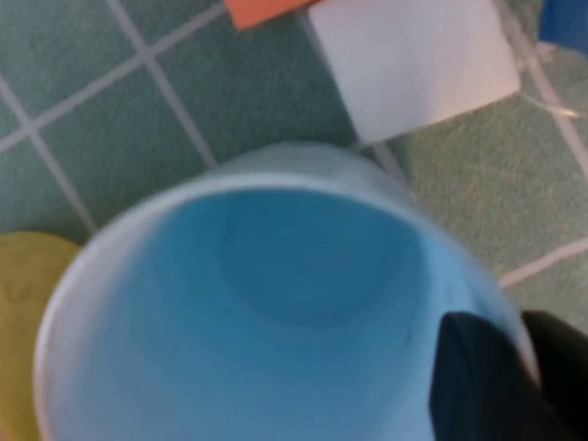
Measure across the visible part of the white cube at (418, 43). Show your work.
Real size ~ 3.6 cm
Edge pixels: (334, 76), (496, 14)
Apparent size = sqrt((496 - 334)**2 + (76 - 14)**2) = 173 px
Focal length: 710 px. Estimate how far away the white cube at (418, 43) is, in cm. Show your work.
Distance = focal length * real size / apparent size = 710 * 3.6 / 173 = 14.8 cm
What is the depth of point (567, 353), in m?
0.10
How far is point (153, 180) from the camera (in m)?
0.20
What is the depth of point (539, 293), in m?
0.19
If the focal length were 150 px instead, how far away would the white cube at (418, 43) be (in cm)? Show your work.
Distance = focal length * real size / apparent size = 150 * 3.6 / 173 = 3.1 cm
